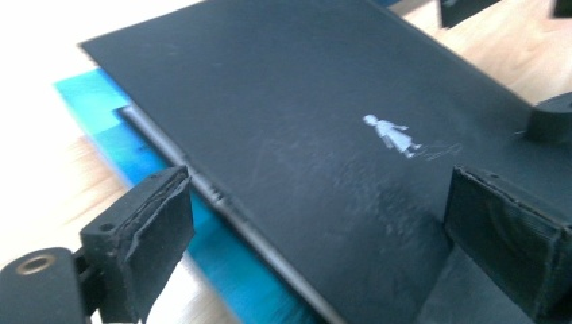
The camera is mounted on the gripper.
The distance between the lens and point (358, 262) is 3.0 inches.
The distance from the camera to point (343, 205) is 3.3 inches.
The distance between the camera and point (381, 304) comes out to 2.9 inches.
Along the camera's viewing axis, point (297, 107) is 4.0 inches out.
The distance from the camera to point (482, 85) is 5.4 inches.
Point (343, 205) and point (381, 304) are 1.1 inches apart.
